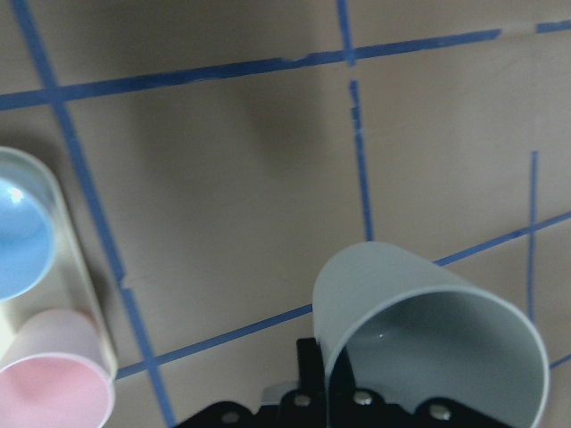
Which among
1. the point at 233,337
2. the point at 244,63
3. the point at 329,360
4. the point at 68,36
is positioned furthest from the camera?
the point at 233,337

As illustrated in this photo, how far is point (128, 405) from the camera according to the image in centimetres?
38.1

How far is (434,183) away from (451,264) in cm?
11.0

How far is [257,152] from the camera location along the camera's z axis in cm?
36.1

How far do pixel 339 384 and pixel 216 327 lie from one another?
0.287 metres

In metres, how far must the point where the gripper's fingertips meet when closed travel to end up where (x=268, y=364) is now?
0.288

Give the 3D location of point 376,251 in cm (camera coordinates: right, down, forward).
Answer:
(4.4, 1.7, 20.3)

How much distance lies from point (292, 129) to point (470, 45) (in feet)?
0.692

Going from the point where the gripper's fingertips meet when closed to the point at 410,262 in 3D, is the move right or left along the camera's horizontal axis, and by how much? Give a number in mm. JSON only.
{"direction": "right", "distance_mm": 40}

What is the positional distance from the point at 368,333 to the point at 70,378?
235mm

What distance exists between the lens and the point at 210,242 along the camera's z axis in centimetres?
36.7

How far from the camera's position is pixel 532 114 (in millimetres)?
479

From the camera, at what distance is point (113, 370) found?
356mm

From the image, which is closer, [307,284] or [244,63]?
[244,63]

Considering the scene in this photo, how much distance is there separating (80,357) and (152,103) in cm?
18.7

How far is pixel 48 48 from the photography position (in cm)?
28.1

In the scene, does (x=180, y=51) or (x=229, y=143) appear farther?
(x=229, y=143)

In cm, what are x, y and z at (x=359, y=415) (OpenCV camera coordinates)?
(1.8, 5.1, 10.6)

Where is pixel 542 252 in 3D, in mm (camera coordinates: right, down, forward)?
(344, 50, 557)

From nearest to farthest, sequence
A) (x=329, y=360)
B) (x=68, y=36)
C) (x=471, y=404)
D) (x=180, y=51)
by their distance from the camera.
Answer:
(x=329, y=360) < (x=471, y=404) < (x=68, y=36) < (x=180, y=51)

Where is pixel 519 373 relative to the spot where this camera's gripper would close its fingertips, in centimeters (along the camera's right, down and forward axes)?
(8.1, 0.6, 0.7)

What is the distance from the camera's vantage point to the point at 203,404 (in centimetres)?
41.3

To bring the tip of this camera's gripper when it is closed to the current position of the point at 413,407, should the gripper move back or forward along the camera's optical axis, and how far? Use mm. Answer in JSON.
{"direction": "forward", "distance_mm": 27}

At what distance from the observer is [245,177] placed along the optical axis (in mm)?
363

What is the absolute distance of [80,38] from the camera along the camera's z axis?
0.287m

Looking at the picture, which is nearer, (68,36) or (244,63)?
(68,36)

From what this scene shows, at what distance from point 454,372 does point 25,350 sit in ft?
0.842
